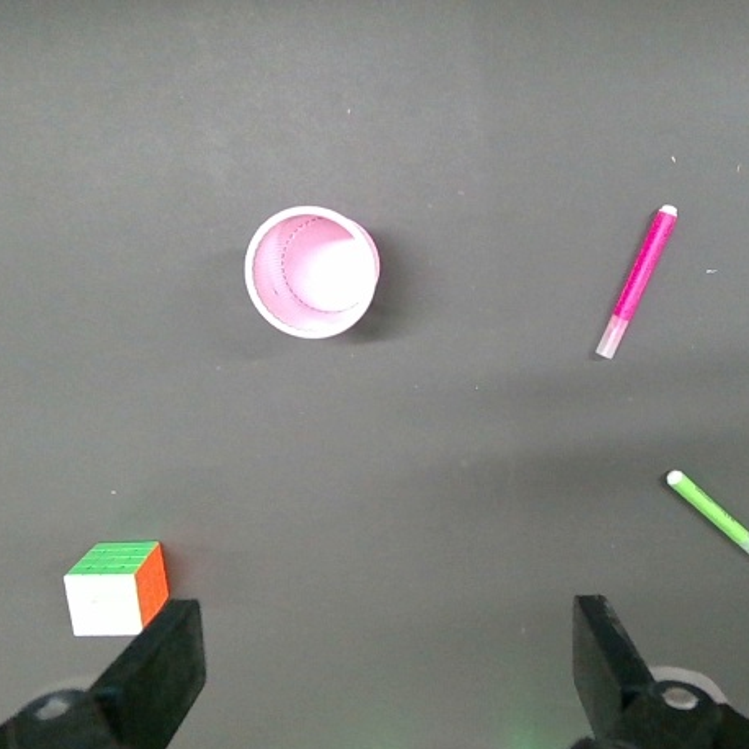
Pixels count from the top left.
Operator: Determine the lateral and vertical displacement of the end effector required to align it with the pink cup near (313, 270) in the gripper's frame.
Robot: left 8.8cm, up 13.7cm
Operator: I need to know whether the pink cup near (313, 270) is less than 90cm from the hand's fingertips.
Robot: yes
